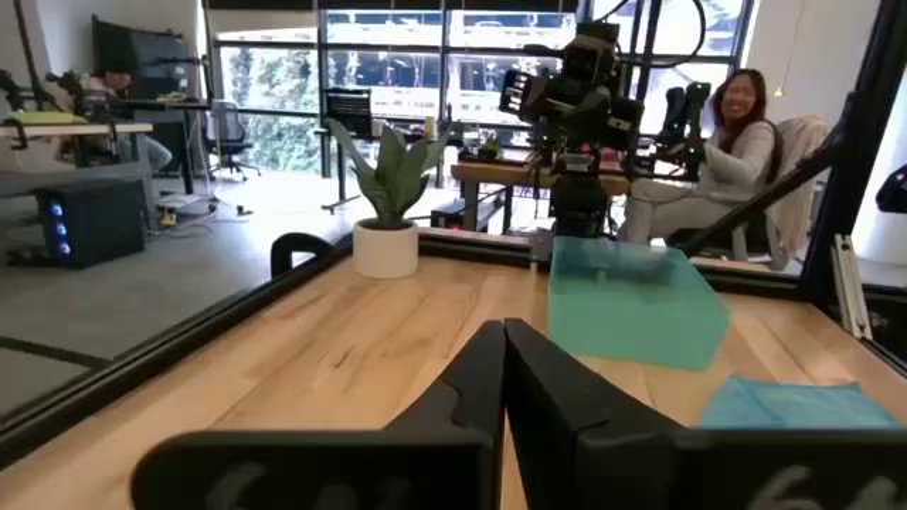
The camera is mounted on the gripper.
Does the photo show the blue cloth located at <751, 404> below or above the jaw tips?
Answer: below
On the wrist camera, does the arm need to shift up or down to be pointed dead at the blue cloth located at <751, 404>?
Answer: down
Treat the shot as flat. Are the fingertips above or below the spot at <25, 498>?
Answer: above
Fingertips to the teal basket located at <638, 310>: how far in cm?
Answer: 41.8 cm
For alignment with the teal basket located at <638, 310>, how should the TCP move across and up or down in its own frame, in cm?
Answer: right by 18.0 cm; down by 16.1 cm
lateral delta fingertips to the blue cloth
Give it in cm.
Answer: right by 27.3 cm
